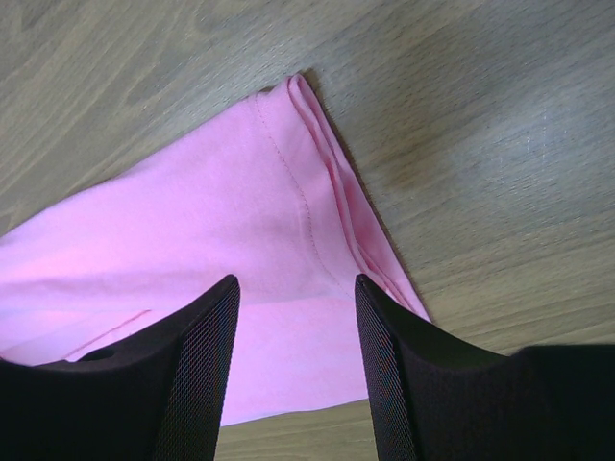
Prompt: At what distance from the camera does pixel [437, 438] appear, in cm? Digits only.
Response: 6.1

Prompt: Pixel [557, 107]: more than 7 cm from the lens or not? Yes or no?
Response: Yes.

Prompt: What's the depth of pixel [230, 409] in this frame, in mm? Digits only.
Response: 303

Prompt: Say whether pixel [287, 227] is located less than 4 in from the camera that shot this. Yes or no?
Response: No.

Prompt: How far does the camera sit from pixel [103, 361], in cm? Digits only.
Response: 6.8

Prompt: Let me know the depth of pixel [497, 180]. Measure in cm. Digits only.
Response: 16.5

